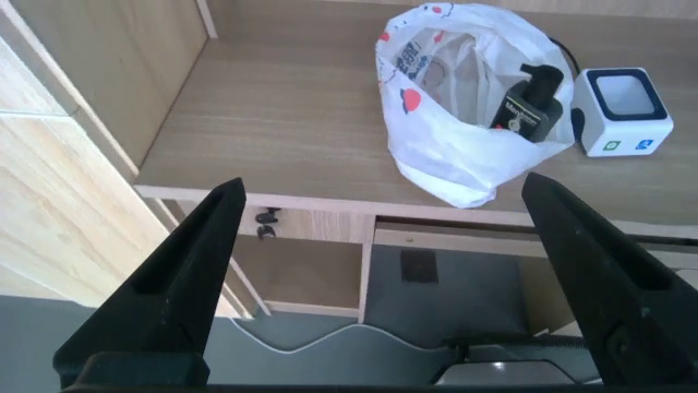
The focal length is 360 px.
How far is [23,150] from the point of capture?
42.0cm

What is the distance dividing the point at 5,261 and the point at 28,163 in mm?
470

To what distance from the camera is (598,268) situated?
0.09 meters

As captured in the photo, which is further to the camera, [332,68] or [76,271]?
[76,271]

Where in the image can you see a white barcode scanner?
(622, 109)

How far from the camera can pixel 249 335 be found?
1.05 metres

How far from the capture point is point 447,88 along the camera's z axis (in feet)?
1.83

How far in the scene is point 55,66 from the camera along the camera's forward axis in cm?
33.8

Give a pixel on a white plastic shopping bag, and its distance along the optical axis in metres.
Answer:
[464, 104], 0.543 metres

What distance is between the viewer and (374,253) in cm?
119.0

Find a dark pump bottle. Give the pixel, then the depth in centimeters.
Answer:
(528, 104), 41.1 centimeters

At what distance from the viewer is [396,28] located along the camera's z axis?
0.51 m

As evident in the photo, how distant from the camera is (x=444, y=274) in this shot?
115.5 centimetres

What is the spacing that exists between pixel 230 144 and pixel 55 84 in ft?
0.64

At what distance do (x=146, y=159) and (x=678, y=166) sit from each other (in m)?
0.73

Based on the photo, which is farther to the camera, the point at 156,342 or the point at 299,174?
the point at 299,174

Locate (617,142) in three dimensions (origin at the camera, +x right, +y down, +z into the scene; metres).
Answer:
(0.357, -0.082, 0.475)

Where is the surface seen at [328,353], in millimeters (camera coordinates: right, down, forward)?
(-63, 430, 1028)

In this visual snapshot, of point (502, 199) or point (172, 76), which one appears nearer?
point (502, 199)

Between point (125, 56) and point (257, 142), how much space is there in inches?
7.31
